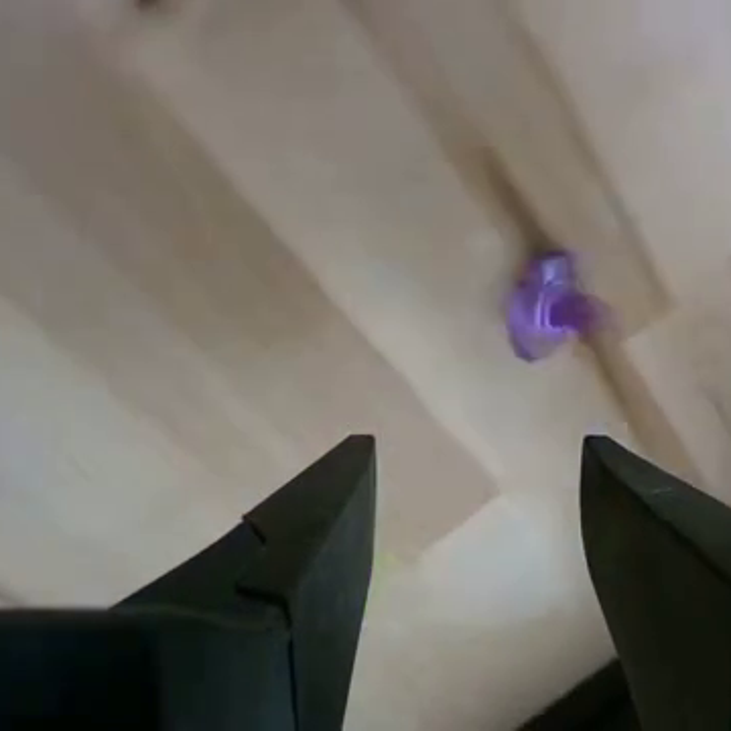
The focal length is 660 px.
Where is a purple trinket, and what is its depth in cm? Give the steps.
Pixel: (545, 311)
Edge pixels: (507, 326), (577, 286)
Size in the image = √((577 - 507)² + (326 - 286)²) = 81 px
True size ≈ 1.8 cm
Depth = focal length × true size / size in the image = 660 × 1.8 / 81 = 14.7 cm
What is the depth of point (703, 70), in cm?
13.0
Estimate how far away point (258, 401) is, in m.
0.134
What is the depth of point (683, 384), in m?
0.162
